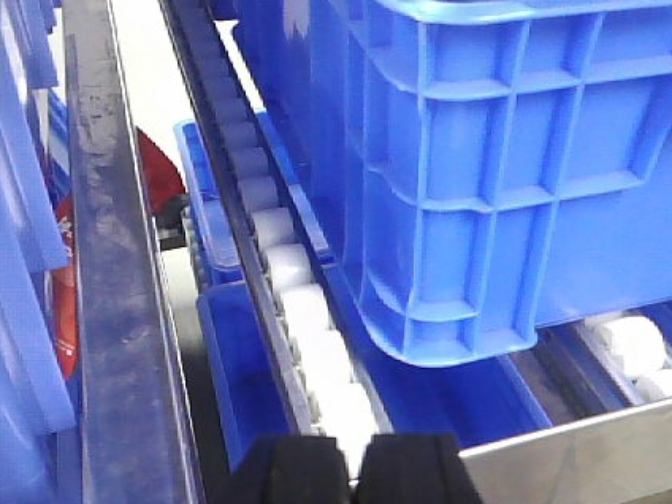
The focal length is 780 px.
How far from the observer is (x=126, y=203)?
15.54 inches

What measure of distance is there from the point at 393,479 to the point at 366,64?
225 millimetres

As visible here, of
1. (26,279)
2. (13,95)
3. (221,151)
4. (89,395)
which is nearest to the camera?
(26,279)

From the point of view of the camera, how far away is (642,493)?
34.6cm

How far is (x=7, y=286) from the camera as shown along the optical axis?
23.0cm

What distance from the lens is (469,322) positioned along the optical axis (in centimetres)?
34.1

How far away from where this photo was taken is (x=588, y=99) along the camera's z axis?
0.28m

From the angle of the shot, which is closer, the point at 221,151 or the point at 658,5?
the point at 658,5

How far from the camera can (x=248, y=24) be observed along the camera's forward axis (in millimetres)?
561

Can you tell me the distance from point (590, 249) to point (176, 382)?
0.18 metres

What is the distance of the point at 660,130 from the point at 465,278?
9.4 centimetres

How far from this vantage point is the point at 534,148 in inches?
11.49

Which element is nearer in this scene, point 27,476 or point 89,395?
point 27,476

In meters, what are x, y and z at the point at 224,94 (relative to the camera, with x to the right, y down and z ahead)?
(-0.078, -0.110, 0.548)

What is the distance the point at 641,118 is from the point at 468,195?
0.229ft

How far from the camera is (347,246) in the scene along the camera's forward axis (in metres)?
0.38

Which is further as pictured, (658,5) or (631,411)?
(631,411)

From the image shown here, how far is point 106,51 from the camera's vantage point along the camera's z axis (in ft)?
1.71

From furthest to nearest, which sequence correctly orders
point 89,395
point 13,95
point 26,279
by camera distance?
point 89,395, point 13,95, point 26,279

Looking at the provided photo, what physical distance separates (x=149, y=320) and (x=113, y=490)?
80 millimetres

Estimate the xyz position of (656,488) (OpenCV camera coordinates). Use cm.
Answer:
(14.2, 10.5, 34.7)

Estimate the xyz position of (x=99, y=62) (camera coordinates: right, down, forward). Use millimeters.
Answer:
(-153, -122, 510)
